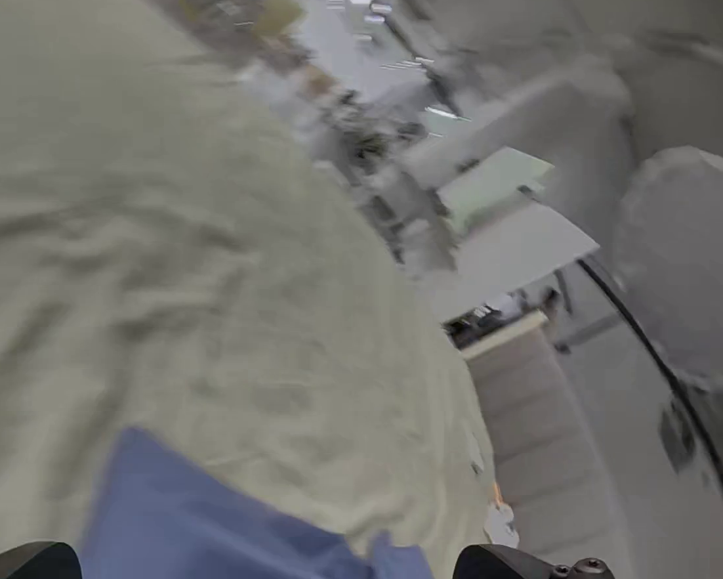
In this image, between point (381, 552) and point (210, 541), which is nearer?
point (210, 541)

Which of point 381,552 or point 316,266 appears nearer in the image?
point 381,552

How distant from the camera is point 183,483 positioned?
0.157 meters

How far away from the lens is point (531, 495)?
3.048 feet

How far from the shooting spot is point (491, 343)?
4.767 feet

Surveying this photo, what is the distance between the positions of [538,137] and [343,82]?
144.26 inches

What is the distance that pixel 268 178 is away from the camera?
56.9 centimetres

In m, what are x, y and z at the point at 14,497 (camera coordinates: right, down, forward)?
(-0.128, 0.074, 0.081)

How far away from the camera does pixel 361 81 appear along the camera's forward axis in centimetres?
682.3

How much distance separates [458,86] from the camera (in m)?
7.022

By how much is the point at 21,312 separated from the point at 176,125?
0.348m

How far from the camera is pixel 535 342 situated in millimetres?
1339

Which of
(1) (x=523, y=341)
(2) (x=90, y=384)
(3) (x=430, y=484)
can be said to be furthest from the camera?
(1) (x=523, y=341)

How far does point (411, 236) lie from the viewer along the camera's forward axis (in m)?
4.907

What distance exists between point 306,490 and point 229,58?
5179mm

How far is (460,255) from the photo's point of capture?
3923mm

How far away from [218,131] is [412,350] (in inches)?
22.13

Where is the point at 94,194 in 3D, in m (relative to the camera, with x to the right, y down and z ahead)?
(-0.179, -0.077, 0.214)

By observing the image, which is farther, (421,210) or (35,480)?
(421,210)

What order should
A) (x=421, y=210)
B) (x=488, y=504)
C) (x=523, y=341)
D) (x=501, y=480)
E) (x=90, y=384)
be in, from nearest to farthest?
(x=90, y=384) < (x=488, y=504) < (x=501, y=480) < (x=523, y=341) < (x=421, y=210)

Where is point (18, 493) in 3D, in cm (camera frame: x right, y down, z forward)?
(-12.8, 7.3, 8.3)

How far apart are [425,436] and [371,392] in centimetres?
19.1

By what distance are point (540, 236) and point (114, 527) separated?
374.7cm
